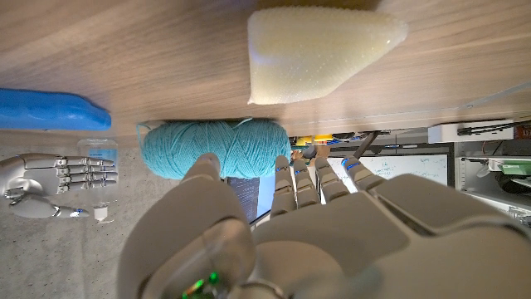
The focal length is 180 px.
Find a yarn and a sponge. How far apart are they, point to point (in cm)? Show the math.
Yarn: at (247, 144), depth ≈ 32.1 cm
Sponge: at (314, 44), depth ≈ 9.6 cm
Offset in the image plane ≈ 6.5 cm
Depth offset = 32.1 - 9.6 = 22.5 cm
Total distance = √(offset in the image plane² + depth offset²) = √(6.5² + 22.5²) = 23.4 cm
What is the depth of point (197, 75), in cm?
15.8
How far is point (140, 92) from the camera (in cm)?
19.3
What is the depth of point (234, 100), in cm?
23.2
